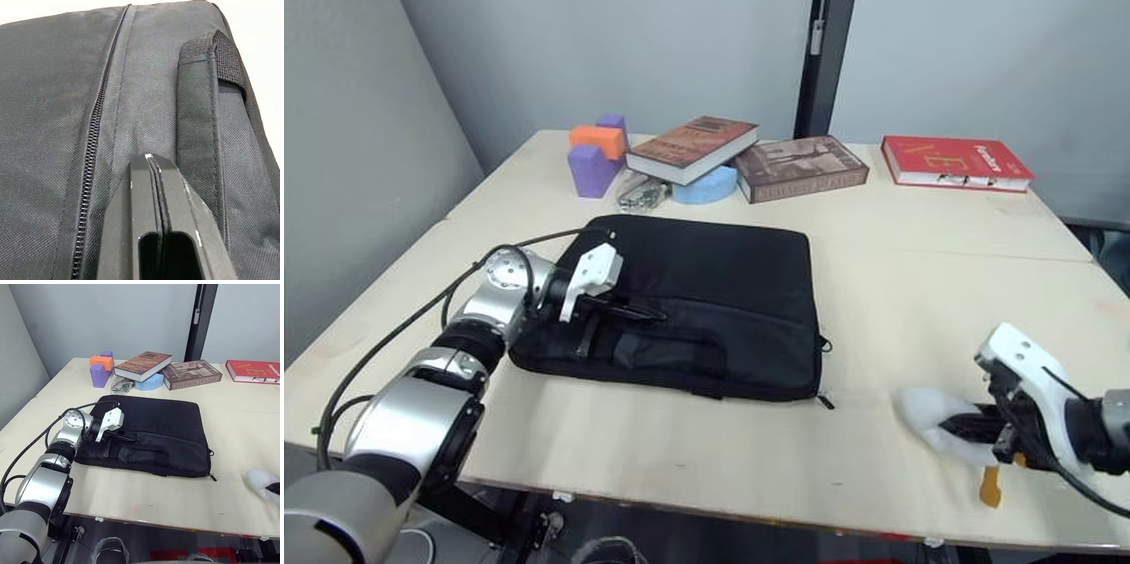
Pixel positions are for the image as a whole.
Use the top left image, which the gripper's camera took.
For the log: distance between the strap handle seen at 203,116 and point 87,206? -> 66 mm.
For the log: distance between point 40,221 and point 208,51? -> 121 mm.
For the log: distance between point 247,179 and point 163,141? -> 39 mm.
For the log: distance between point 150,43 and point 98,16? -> 75 mm.
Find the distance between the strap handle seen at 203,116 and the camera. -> 109 mm.
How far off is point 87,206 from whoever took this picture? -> 84 mm.
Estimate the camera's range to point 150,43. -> 167 mm.
